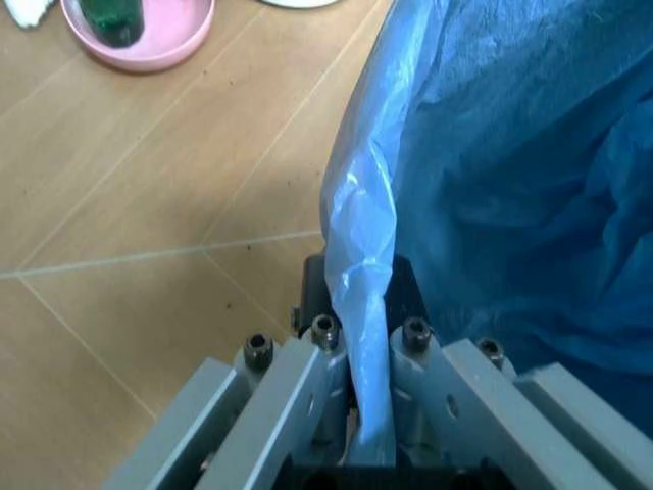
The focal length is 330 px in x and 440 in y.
What is the depth separation between the surface at [622, 342] and the surface at [209, 33], the farther of the two? It's 34.2 centimetres farther away.
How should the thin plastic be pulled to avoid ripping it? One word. Gently
Camera-to-surface at [157, 81] range? Estimated at 48.9 centimetres.
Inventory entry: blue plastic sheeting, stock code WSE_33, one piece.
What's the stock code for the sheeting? WSE_33
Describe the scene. A grey robotic gripper pinches a strip of blue plastic above a wood-look surface with pale lines. More of the blue plastic spreads across the right side. At the top left, a pink dish holds a dark green item, with white objects partly visible nearby.
Range to the crinkled light-blue bag at pixel [510, 153]? I'd say 20.1 centimetres.
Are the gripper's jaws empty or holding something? They are holding a gathered edge of the blue plastic.
The surface at [446, 214] — depth? It's about 23.9 centimetres away.
